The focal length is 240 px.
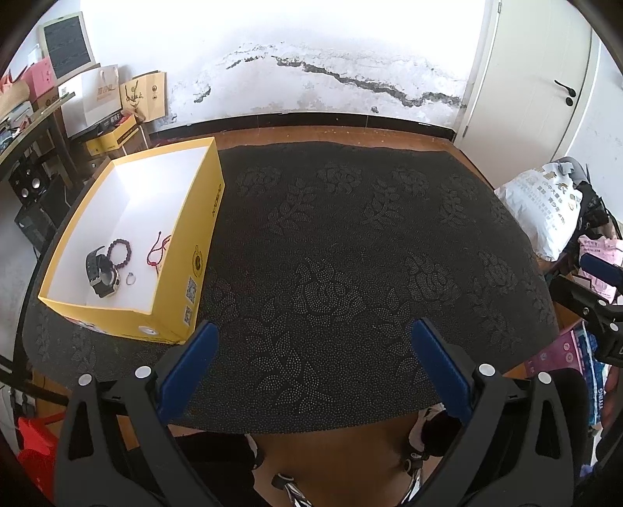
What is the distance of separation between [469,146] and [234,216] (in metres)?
1.91

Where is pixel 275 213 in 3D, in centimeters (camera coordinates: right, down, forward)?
(-6.1, -6.6, 39.0)

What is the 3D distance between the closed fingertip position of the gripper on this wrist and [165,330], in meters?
0.17

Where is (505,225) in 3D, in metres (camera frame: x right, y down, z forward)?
(0.452, -0.065, 0.420)

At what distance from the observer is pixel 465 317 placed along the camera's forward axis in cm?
29.1

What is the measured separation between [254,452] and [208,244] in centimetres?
52.4

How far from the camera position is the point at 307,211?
0.40 metres

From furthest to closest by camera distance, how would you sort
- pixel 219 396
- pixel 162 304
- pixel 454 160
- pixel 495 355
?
pixel 454 160 → pixel 495 355 → pixel 219 396 → pixel 162 304

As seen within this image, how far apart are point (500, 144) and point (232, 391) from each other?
6.187ft

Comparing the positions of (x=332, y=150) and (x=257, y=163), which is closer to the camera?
(x=257, y=163)

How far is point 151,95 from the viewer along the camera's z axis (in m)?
1.01

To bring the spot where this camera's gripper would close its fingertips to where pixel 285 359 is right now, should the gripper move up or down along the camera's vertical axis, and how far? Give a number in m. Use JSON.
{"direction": "down", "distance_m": 0.087}

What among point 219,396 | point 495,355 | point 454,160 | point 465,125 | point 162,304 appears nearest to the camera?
point 162,304

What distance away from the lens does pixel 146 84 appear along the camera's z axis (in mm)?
925

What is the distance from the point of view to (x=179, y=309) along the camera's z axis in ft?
0.73

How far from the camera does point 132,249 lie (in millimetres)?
327

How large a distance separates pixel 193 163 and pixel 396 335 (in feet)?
1.40

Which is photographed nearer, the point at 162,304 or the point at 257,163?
the point at 162,304

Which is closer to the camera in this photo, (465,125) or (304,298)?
(304,298)

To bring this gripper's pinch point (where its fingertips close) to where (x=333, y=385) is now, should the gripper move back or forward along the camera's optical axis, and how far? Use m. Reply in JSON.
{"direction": "forward", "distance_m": 0.109}

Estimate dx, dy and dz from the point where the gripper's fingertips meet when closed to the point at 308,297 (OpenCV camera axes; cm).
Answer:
(-0.5, 2.2, 17.4)

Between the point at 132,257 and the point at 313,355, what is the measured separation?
0.33 meters

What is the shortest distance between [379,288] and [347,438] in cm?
52.4

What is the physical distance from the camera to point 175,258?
8.78 inches

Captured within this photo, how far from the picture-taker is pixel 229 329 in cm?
27.2

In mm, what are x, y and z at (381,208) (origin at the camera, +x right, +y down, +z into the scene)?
(122, -80, 410)

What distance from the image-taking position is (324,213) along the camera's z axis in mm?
395
